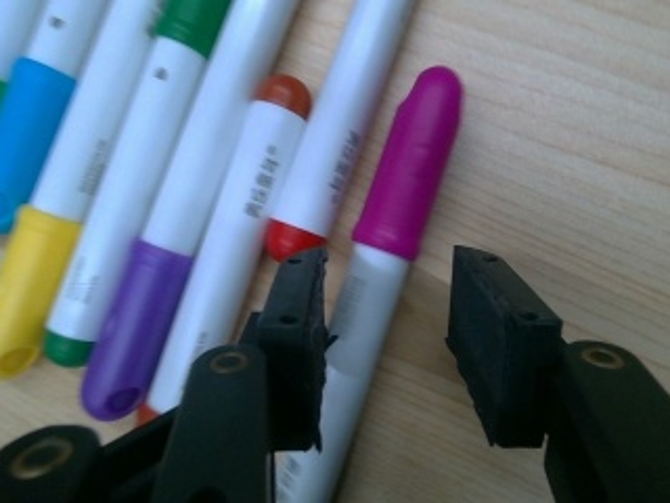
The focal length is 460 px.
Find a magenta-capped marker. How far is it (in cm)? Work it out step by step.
Location: (390, 227)
Edges: (383, 249), (447, 69)
Span in the image = √((447 − 383)² + (249 − 69)²) = 191 px
True span ≈ 4.4 cm
Depth = focal length × true span ÷ span in the image = 460 × 4.4 ÷ 191 = 10.6 cm
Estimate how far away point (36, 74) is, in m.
0.12
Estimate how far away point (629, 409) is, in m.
0.06
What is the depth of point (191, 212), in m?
0.12
